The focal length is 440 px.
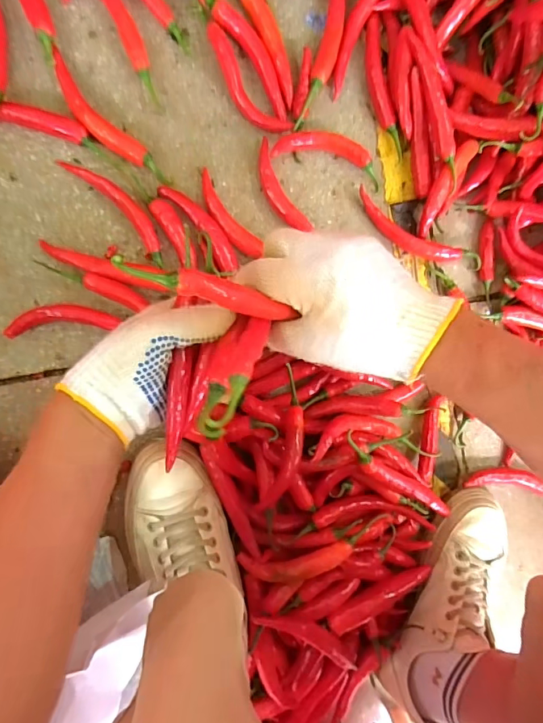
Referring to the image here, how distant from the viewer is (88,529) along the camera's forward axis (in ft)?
0.930

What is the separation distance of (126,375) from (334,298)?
0.512 feet

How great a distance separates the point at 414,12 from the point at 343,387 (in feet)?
1.372

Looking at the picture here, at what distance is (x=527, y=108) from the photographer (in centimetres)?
47.3

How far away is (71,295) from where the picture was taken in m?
0.485

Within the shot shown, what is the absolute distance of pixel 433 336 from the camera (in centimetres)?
28.9

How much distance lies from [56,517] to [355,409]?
32.7cm

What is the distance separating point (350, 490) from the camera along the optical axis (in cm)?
49.8

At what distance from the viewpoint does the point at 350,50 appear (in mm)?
501

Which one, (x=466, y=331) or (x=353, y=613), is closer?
(x=466, y=331)

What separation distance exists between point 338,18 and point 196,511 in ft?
1.834

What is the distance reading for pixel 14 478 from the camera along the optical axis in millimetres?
278

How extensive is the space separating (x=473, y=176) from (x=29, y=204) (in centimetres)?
50.3

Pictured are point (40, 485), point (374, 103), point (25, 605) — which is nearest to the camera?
point (25, 605)

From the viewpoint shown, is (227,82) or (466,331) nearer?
(466,331)

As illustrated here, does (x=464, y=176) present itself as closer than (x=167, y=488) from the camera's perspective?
No

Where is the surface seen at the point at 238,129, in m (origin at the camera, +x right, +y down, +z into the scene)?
(-0.037, -0.261, 0.498)

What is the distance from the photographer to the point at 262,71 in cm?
48.8

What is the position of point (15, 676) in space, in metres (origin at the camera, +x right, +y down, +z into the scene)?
(-0.127, 0.156, 0.219)

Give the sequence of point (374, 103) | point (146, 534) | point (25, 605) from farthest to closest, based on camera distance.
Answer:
point (374, 103) > point (146, 534) > point (25, 605)

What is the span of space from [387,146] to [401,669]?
0.604 m

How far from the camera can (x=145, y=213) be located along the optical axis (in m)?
0.476

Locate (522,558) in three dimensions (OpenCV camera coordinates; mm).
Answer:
(334, 261, 589)
